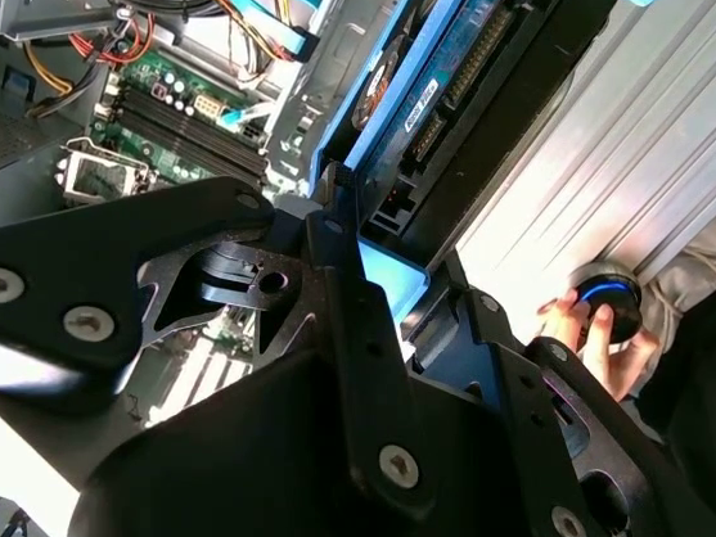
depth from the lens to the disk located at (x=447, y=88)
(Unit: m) The camera is 0.117 meters from the disk located at (x=447, y=88).
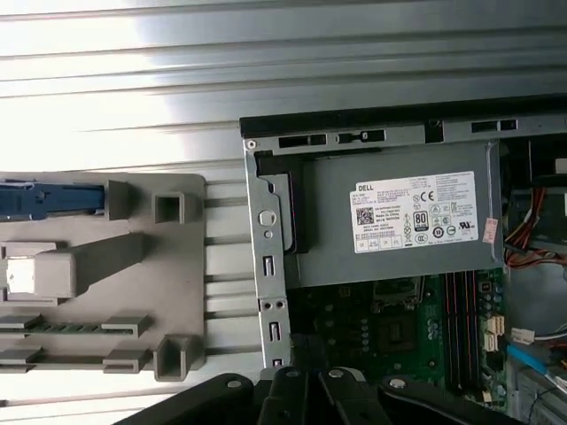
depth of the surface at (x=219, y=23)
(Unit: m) The camera is 0.355 meters from the surface at (x=219, y=23).
